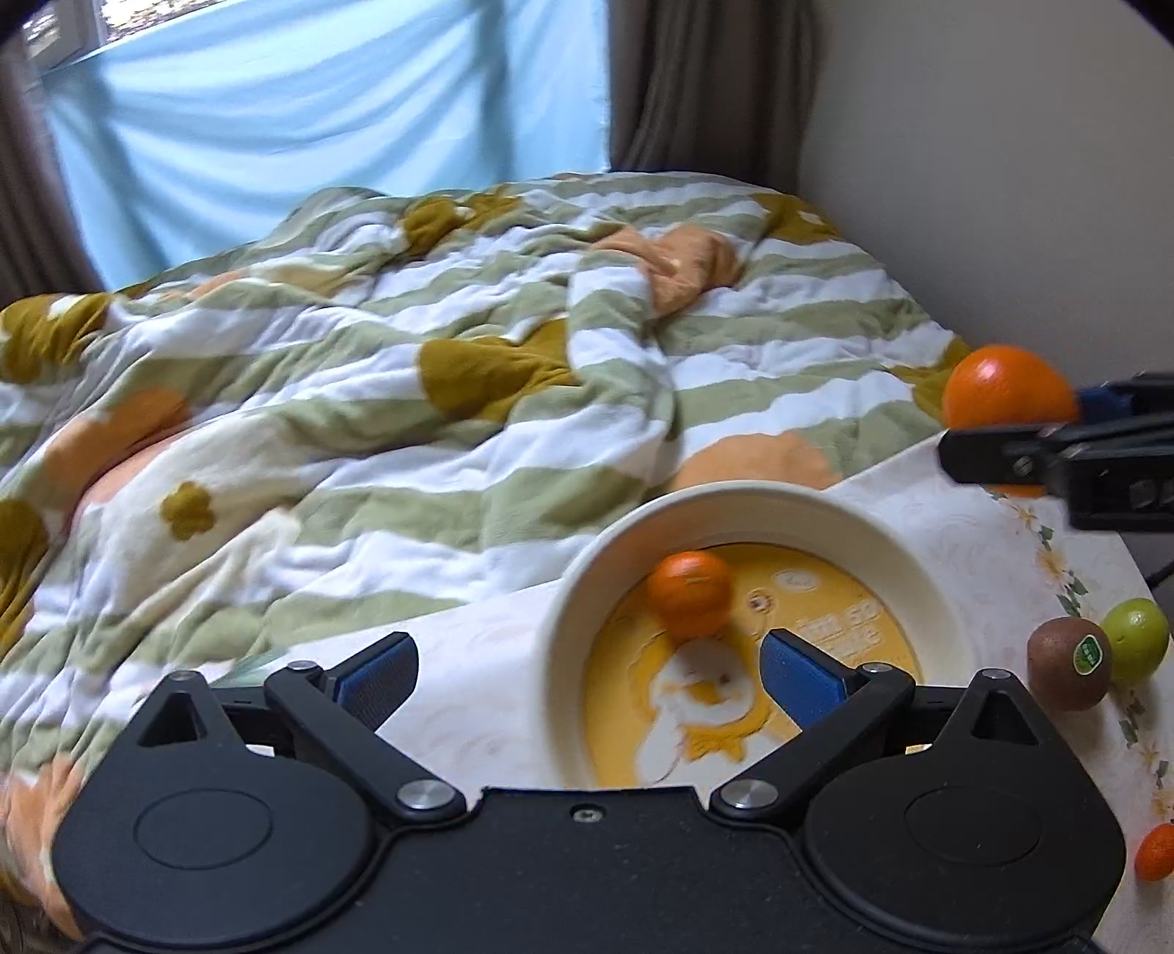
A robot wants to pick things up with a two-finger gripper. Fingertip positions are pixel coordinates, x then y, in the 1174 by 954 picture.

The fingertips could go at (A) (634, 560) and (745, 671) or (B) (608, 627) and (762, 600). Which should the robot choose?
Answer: B

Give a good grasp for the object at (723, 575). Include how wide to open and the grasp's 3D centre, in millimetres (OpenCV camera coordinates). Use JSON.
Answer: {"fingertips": [[630, 600], [743, 608]], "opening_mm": 50, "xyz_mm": [43, 40, 233]}

